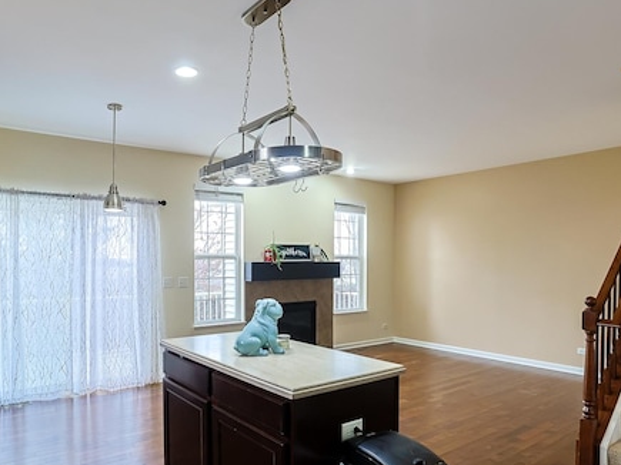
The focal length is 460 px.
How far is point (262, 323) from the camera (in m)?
2.48
